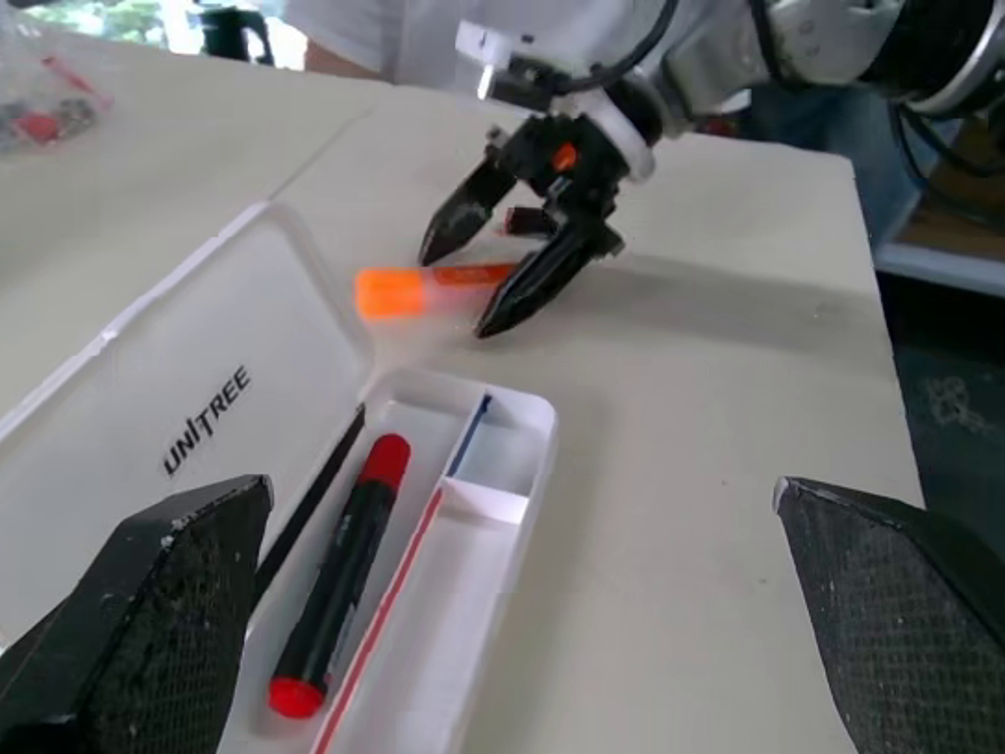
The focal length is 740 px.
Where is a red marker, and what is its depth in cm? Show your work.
Location: (337, 575)
Endpoints: (321, 568), (364, 584)
Size in pixels = √((364 − 321)² + (584 − 568)²) = 46 px
Real size ≈ 1.6 cm
Depth = focal length × real size / size in pixels = 740 × 1.6 / 46 = 25.7 cm
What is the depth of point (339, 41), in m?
0.857
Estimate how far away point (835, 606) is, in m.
0.088
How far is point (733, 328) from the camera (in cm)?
40.9
